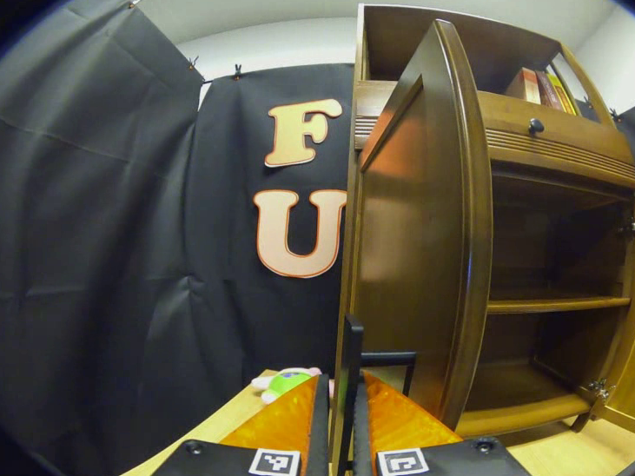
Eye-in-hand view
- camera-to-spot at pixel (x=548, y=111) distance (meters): 0.307
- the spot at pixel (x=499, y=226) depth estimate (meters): 0.623
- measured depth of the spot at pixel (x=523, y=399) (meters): 0.392
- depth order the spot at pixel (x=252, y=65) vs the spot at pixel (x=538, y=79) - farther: spot at pixel (x=252, y=65)
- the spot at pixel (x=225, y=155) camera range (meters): 0.980
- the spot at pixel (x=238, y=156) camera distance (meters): 0.994
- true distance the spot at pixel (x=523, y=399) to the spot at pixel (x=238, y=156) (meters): 1.235
